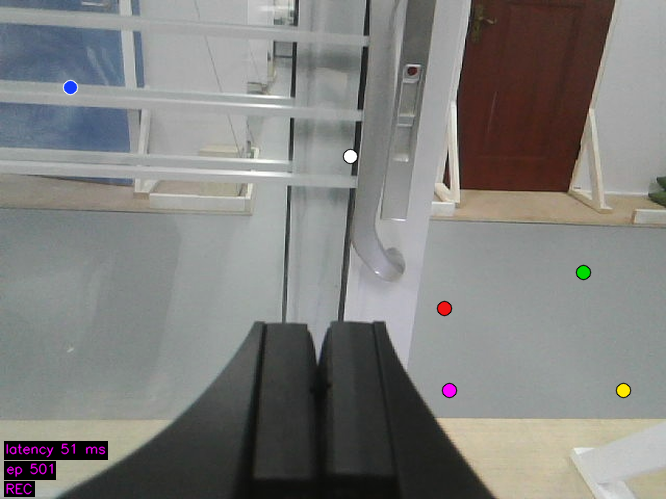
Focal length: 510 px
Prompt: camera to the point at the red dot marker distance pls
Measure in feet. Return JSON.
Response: {"estimate_ft": 6.4}

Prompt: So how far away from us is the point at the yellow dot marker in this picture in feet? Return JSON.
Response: {"estimate_ft": 5.0}

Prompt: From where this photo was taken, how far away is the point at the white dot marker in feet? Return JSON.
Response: {"estimate_ft": 1.5}

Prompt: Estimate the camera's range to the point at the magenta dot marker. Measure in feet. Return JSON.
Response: {"estimate_ft": 5.0}

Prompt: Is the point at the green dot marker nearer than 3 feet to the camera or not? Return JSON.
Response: {"estimate": false}

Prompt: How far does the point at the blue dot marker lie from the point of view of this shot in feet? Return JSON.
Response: {"estimate_ft": 1.6}

